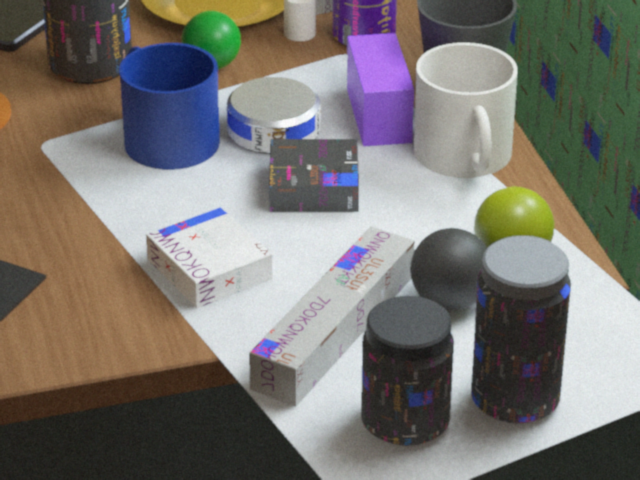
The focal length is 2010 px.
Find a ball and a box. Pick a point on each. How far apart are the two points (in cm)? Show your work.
Ball: pixel (214, 36), depth ~ 189.4 cm
Box: pixel (209, 257), depth ~ 163.9 cm
Offset across the image ~ 20.6 cm
Depth offset = 189.4 - 163.9 = 25.5 cm
Distance = sqrt(offset across the image**2 + depth offset**2) = sqrt(20.6**2 + 25.5**2) = 32.8 cm
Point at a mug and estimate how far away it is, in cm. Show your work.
Position in the image: (461, 118)
Opposite edges: (462, 177), (467, 43)
Size in pixels = sqrt((467 - 462)**2 + (177 - 43)**2) = 134 px
Real size ~ 12.3 cm
Depth = focal length * real size / size in pixels = 2010 * 12.3 / 134 = 184.5 cm
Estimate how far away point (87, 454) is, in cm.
240.3
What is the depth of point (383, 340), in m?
1.44
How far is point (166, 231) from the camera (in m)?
1.67
